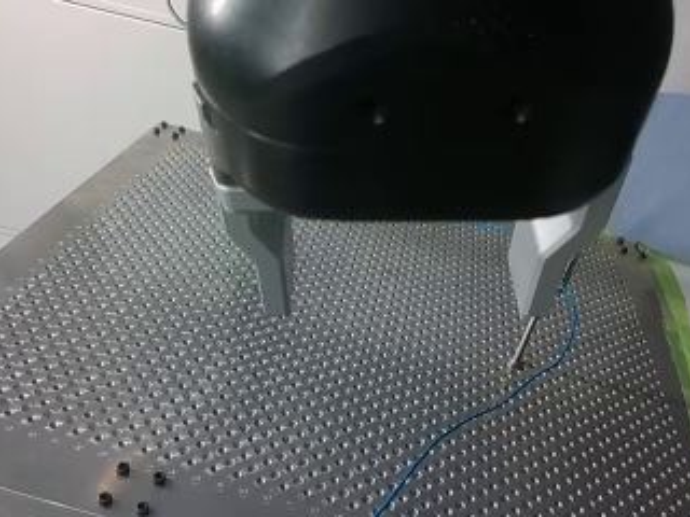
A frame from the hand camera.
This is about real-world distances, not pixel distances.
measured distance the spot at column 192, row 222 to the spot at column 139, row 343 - 0.246m
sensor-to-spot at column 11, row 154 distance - 1.761m
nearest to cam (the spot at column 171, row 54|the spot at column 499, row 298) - the spot at column 499, row 298
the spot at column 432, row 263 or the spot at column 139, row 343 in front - the spot at column 139, row 343
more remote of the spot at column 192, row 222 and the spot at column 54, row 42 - the spot at column 54, row 42
